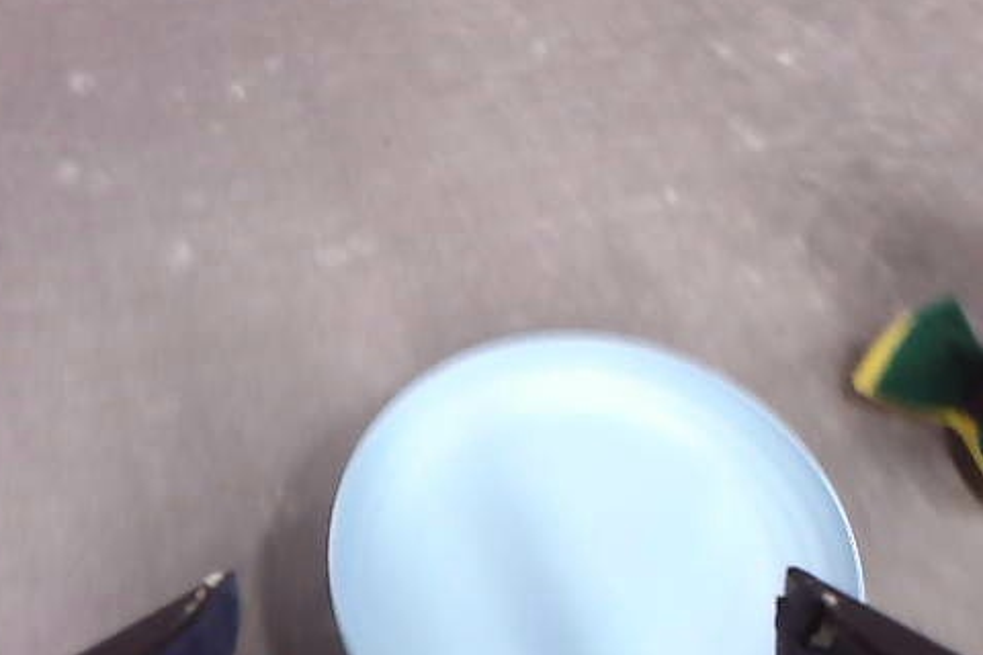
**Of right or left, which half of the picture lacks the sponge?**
left

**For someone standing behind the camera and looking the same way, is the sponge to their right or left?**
right

